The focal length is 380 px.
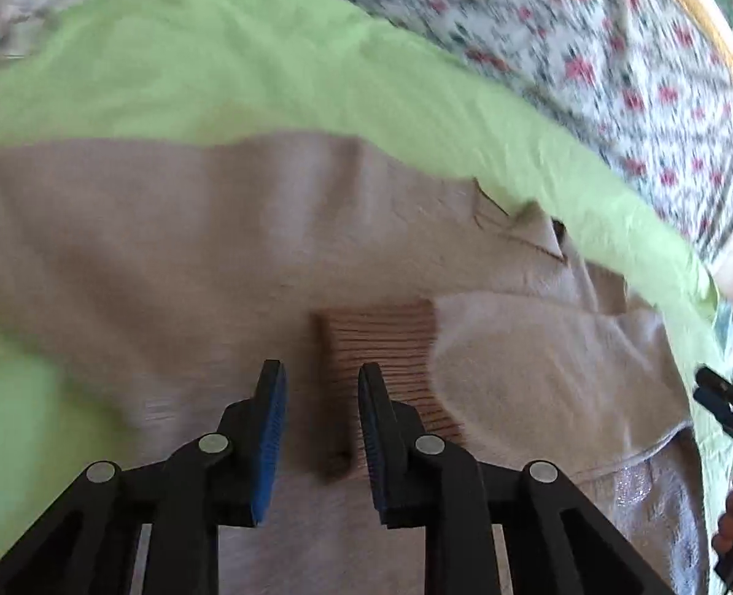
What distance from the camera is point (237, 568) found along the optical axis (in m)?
0.109

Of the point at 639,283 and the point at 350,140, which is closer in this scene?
the point at 350,140

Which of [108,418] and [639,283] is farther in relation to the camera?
[639,283]

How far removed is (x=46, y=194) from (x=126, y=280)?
0.068 m

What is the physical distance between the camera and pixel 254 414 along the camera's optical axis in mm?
88

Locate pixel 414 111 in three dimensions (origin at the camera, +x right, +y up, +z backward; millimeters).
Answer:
(51, 183, -341)

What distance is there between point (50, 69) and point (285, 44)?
212 millimetres

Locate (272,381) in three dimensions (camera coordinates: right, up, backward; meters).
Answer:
(-0.026, -0.024, -0.102)

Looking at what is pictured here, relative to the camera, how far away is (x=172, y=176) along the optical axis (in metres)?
0.179

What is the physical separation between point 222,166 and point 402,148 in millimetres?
180

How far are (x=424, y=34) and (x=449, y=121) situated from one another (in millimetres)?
112

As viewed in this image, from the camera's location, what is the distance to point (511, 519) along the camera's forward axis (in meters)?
0.070

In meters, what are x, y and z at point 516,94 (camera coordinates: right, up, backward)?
(0.180, 0.228, -0.366)

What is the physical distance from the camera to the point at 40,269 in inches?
4.54

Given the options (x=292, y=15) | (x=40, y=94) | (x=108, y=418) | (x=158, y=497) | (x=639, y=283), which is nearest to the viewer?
(x=158, y=497)

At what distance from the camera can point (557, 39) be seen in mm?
306

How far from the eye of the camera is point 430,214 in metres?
0.260

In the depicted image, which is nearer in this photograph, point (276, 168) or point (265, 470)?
point (265, 470)

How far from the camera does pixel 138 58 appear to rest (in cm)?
21.0

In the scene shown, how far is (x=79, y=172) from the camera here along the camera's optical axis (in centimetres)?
14.8

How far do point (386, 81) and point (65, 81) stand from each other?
0.296 m

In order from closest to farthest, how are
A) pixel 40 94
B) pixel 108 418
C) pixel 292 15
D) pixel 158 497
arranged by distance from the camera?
1. pixel 158 497
2. pixel 108 418
3. pixel 40 94
4. pixel 292 15

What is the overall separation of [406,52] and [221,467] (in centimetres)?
43.7
